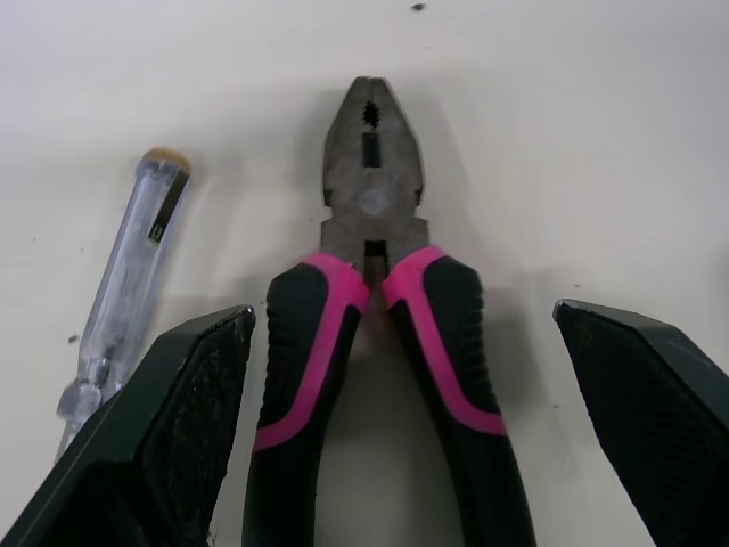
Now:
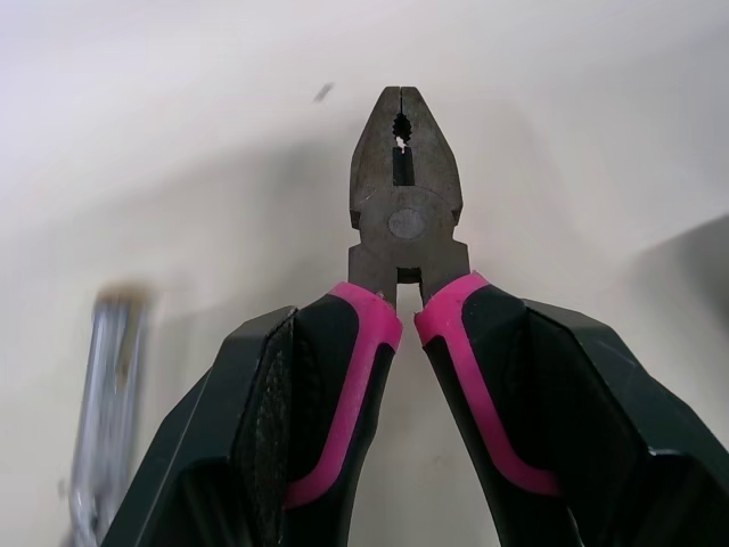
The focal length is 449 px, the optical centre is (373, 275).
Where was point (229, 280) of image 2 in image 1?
[287, 168]
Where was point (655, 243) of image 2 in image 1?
out of view
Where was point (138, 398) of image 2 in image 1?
[168, 265]
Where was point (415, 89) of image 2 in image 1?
moved
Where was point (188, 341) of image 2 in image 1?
[232, 220]
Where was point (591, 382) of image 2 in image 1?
on the gripper
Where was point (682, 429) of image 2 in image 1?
on the gripper
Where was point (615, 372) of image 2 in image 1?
on the gripper
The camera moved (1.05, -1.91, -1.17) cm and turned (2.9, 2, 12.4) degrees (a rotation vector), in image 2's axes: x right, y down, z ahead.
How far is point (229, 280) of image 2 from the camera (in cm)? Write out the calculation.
In image 1: (287, 168)
Lens distortion: small
Without the rotation = (287, 168) rotated by (-2.9, -2, -12.4) degrees = (253, 213)
Shift in y = 213 - 280 = -67 px
Pixels from centre = 213 - 275 = -62 px
Depth = (focal length * move down - pixels from centre * move ahead) / shift = (449 * (-1.91) - (-62) * (-1.17)) / (-67) = (-857.59 - 72.54) / (-67) = -930.13 / (-67) = 13.9 cm
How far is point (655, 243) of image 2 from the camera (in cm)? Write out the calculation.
In image 1: out of view, so can't triangulate
Depth ≈ 13.8 cm
